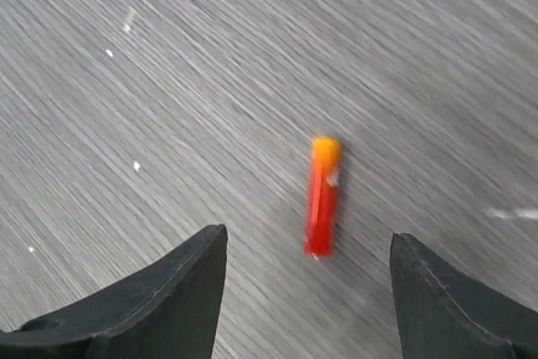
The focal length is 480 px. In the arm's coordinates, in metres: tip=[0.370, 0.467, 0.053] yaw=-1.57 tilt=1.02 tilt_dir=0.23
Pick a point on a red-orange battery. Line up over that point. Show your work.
Red-orange battery: at (321, 198)
Going straight down, the gripper lands at: (328, 239)
Gap right in the image ~ -0.002 m
Gap up in the image ~ 0.014 m
Image right, in the arm's axes = (cos(yaw), sin(yaw)) = (cos(-1.57), sin(-1.57)) = (0.001, -1.000)
Image up, in the arm's axes = (-sin(yaw), cos(yaw)) = (1.000, 0.001)
Move = gap right * image right + gap up * image up = -0.002 * (0.001, -1.000) + 0.014 * (1.000, 0.001) = (0.014, 0.002) m
Goal = tip + move = (0.370, 0.467) + (0.014, 0.002) = (0.384, 0.469) m
Distance to move = sqrt(0.014**2 + 0.002**2) = 0.014 m
Lined up to begin with (within 0.02 m)? 0.014 < 0.02, so yes
